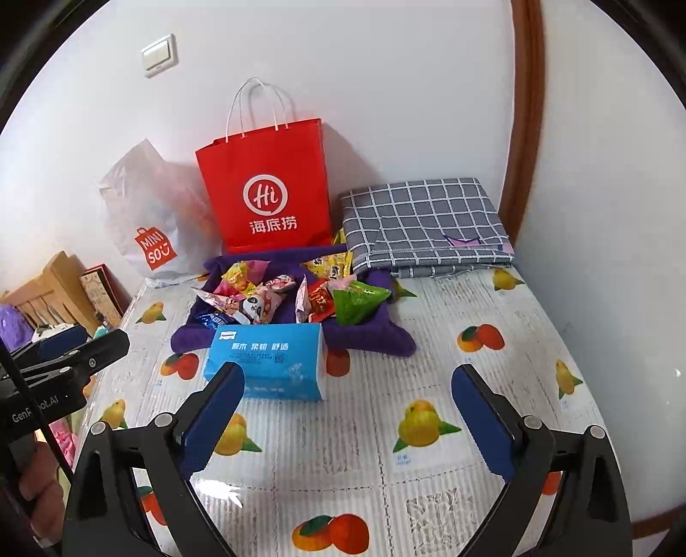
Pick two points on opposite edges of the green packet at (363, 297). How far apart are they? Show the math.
Actual size ≈ 8.4 cm
Edge pixels: (335, 311), (384, 288)
Apparent size = √((384 - 335)² + (311 - 288)²) = 54 px
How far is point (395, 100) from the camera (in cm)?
43.2
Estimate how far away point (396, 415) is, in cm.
30.0
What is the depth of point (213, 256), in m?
0.521
